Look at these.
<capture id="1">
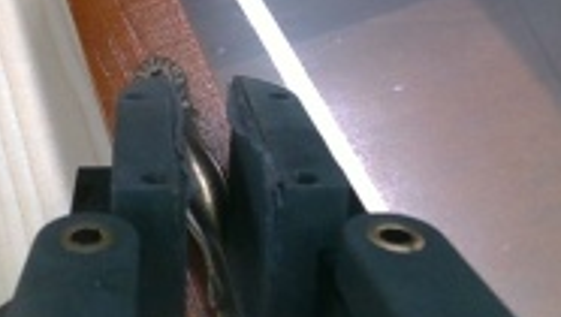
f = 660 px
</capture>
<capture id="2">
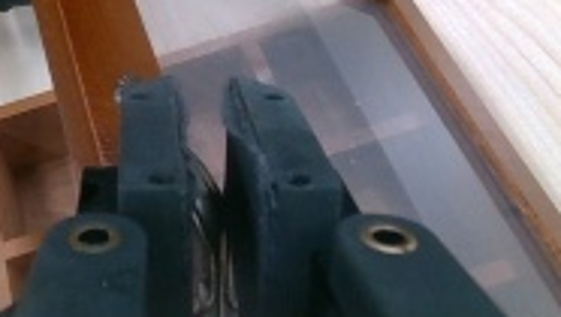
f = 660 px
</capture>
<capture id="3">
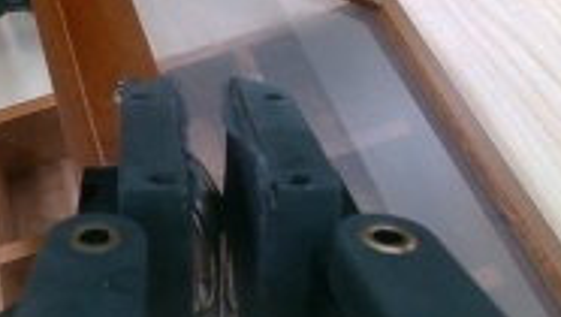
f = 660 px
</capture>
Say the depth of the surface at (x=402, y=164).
11.0 inches
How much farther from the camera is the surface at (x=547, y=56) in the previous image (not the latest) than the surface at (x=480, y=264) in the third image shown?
3.7 inches
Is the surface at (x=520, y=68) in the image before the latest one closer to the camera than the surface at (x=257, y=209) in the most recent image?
no
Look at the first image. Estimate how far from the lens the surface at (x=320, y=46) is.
7.0 inches
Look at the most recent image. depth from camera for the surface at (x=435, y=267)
2.8 inches
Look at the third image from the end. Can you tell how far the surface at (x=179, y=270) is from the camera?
3.2 inches
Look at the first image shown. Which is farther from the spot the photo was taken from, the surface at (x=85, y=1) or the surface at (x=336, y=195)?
the surface at (x=85, y=1)
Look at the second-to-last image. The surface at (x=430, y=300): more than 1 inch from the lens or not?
yes
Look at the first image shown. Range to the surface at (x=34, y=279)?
2.4 inches
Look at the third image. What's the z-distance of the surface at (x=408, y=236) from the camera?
3.0 inches
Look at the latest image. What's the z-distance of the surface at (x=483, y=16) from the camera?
14.8 inches
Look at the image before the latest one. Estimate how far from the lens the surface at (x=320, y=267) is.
3.2 inches
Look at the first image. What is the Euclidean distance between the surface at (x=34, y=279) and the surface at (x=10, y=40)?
6.2 inches
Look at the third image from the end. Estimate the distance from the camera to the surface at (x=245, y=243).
3.5 inches
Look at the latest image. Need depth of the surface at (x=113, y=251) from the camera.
2.6 inches
